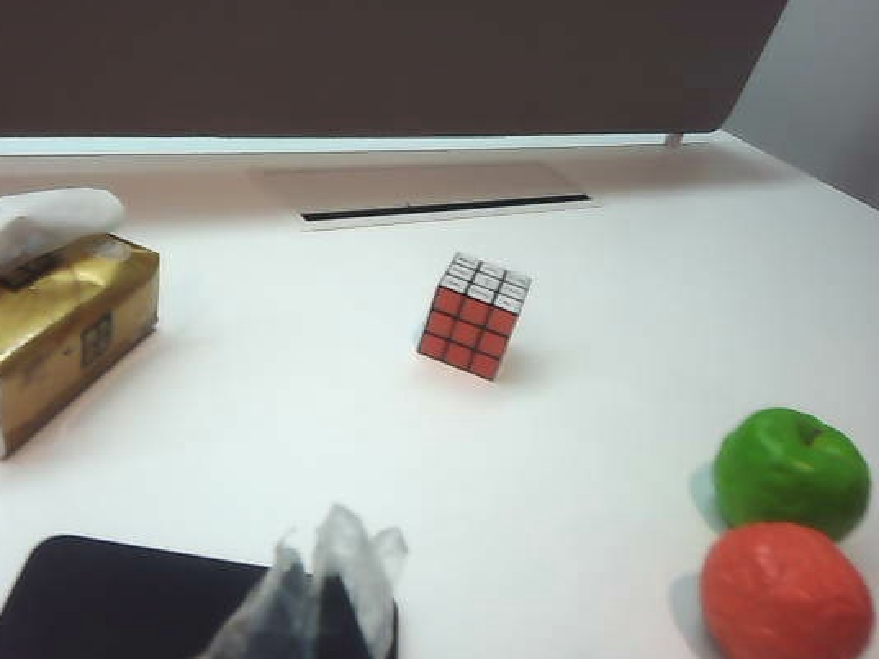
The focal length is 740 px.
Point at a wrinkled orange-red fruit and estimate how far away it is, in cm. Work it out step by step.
Pixel: (788, 609)
Edge pixels: (725, 652), (840, 555)
Apparent size = sqrt((840 - 725)**2 + (652 - 555)**2) = 150 px
True size ~ 6.9 cm
Depth = focal length * true size / apparent size = 740 * 6.9 / 150 = 34.0 cm
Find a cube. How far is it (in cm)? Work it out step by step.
Pixel: (478, 298)
Edge pixels: (454, 365), (492, 264)
Apparent size = sqrt((492 - 454)**2 + (365 - 264)**2) = 108 px
True size ~ 7.7 cm
Depth = focal length * true size / apparent size = 740 * 7.7 / 108 = 52.8 cm
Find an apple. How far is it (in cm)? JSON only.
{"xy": [784, 468], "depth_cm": 40.0}
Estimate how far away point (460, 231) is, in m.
0.697
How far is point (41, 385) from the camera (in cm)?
36.9
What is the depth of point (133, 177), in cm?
63.6
